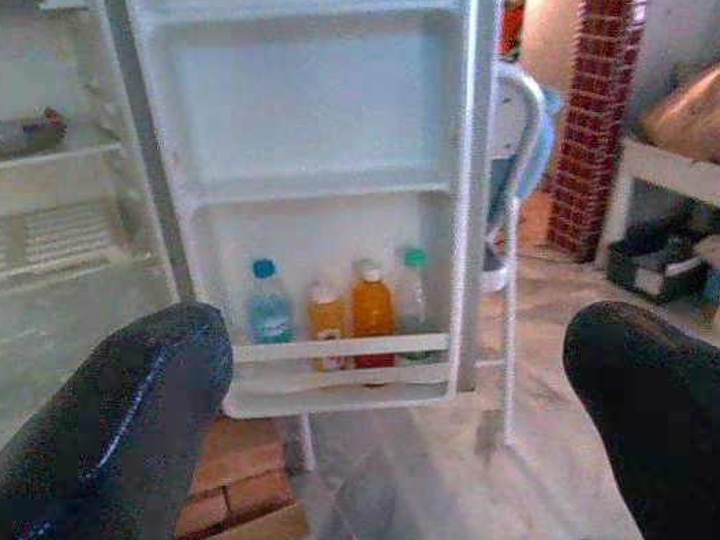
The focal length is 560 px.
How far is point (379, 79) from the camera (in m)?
0.638
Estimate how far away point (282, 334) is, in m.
0.784
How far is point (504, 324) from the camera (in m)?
1.054
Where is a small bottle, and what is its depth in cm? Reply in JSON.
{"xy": [269, 308], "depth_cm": 78.0}
